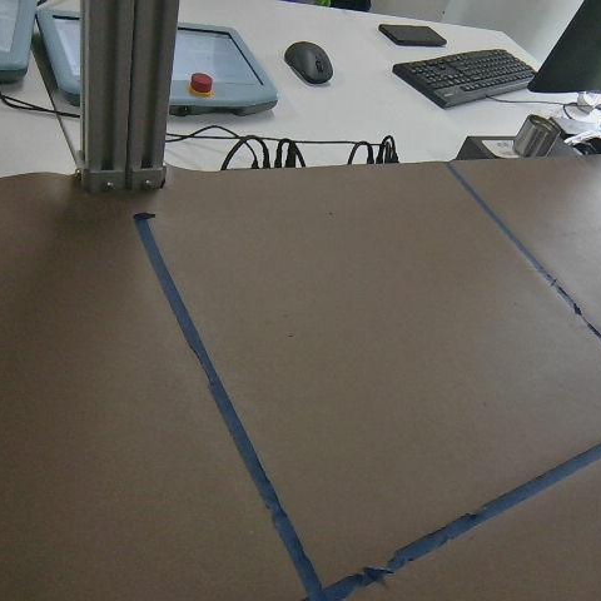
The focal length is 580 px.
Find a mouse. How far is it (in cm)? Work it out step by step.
Pixel: (309, 61)
Endpoints: (292, 44), (328, 79)
Apparent span = √((328 − 292)² + (79 − 44)²) = 50 px
Physical span ≈ 9.0 cm
Depth = focal length × physical span ÷ apparent span = 580 × 9.0 ÷ 50 = 104.4 cm
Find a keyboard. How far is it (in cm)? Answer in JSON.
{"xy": [452, 80], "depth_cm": 118.4}
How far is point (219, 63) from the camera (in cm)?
88.9
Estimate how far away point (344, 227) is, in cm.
59.3
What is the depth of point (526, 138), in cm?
92.3
